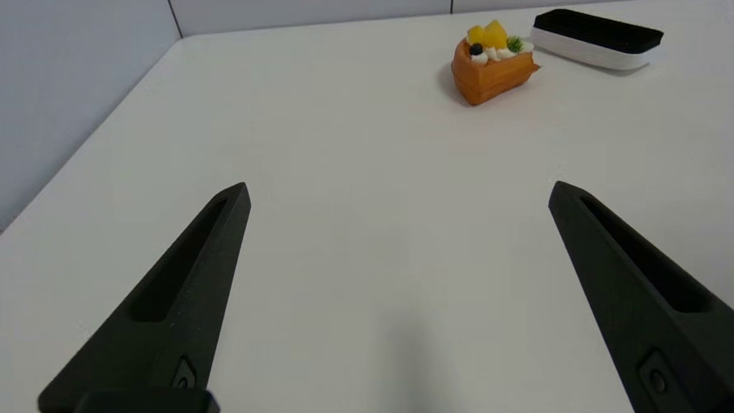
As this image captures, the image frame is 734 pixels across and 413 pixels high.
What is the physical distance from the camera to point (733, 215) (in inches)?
9.60

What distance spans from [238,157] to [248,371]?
19.7cm

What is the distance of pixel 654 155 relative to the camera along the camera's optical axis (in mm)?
296

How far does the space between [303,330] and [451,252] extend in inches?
3.86

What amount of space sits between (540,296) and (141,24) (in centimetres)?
55.2

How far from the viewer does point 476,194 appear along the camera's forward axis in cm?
27.9

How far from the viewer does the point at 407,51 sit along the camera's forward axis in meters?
0.49

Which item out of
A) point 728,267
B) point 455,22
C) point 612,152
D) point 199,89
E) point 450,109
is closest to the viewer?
point 728,267

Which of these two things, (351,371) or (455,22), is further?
(455,22)

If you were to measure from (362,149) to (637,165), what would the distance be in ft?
0.69

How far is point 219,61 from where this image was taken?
1.683ft

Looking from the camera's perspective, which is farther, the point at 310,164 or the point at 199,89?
the point at 199,89

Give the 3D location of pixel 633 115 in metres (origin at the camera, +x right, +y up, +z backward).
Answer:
(0.234, 0.080, -0.343)

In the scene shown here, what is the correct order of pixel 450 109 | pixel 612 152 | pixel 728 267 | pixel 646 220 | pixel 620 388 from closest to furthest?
pixel 620 388, pixel 728 267, pixel 646 220, pixel 612 152, pixel 450 109

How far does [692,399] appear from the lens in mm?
66

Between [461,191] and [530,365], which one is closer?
[530,365]

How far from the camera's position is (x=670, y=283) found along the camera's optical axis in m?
0.08

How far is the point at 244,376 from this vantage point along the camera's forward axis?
192 mm

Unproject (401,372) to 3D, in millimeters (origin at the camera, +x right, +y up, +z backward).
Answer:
(16, -79, -187)

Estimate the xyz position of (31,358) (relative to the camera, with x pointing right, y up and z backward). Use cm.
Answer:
(-17.5, -8.0, -20.9)

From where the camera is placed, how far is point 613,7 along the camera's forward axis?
0.57 metres

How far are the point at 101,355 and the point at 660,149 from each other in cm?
36.7

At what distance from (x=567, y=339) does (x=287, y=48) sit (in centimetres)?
48.1
